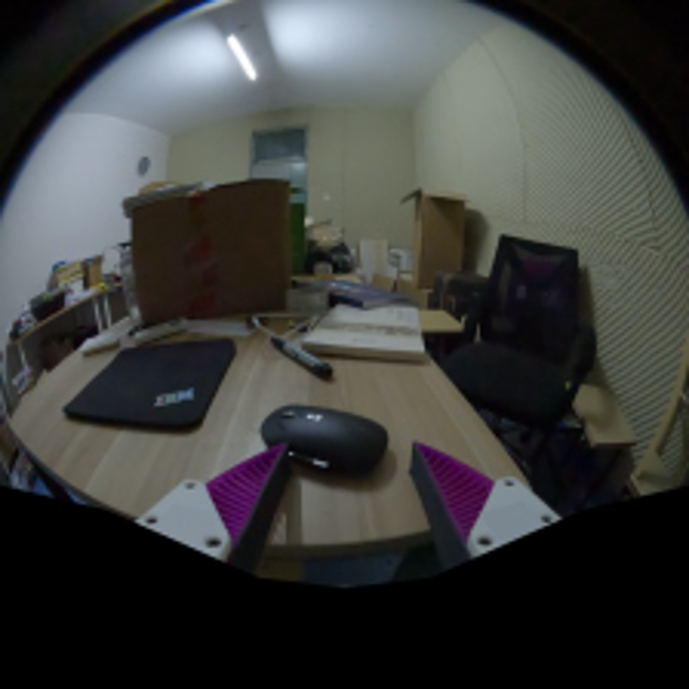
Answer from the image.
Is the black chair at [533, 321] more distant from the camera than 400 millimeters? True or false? True
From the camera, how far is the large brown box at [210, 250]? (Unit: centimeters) Around 52.2 centimeters
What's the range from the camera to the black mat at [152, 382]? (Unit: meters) Around 0.288 meters
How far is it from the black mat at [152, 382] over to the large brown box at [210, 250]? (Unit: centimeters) Around 35.2 centimeters
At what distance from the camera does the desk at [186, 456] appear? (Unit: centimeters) Around 18.8 centimeters
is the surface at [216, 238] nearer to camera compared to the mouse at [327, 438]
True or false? False
